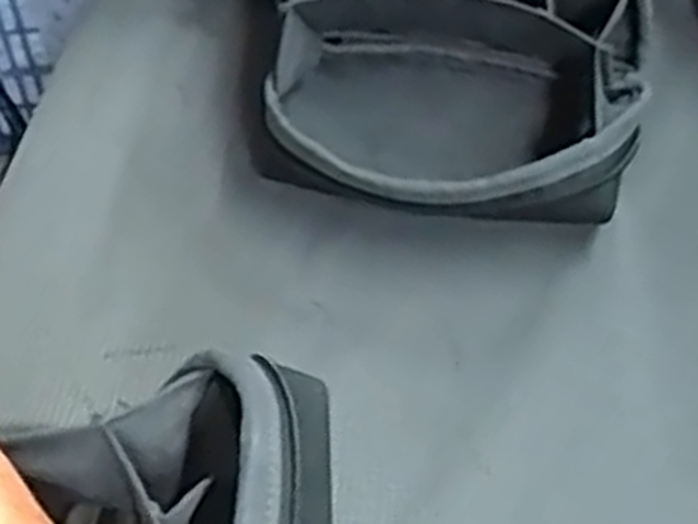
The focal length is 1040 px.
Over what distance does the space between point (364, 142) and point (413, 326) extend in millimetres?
115

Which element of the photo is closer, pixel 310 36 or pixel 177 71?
pixel 310 36

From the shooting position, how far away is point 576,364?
416 millimetres

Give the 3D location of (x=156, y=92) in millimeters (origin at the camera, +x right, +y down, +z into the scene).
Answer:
(-105, -92, 555)

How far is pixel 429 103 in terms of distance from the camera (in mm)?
504

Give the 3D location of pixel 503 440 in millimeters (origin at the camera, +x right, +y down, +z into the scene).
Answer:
(56, 64, 389)

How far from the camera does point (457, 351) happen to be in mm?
422

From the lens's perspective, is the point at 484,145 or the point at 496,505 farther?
the point at 484,145

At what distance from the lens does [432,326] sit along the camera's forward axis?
0.432m

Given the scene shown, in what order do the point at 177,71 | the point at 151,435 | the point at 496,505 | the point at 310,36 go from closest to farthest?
the point at 151,435
the point at 496,505
the point at 310,36
the point at 177,71

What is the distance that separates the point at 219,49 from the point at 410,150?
0.144 metres

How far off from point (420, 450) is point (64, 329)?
0.170 m

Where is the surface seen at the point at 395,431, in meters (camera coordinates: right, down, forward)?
(0.017, 0.062, 0.395)

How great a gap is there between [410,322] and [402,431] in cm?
5.6

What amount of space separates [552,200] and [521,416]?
0.091m

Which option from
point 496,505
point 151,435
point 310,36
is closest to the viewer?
point 151,435

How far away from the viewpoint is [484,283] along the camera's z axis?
453mm

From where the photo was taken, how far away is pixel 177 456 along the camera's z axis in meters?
0.307

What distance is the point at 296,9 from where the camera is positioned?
1.530 ft

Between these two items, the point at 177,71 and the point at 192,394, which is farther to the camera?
the point at 177,71

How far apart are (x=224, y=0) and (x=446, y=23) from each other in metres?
0.176

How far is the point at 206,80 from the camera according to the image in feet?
1.809

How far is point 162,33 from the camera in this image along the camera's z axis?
1.956ft
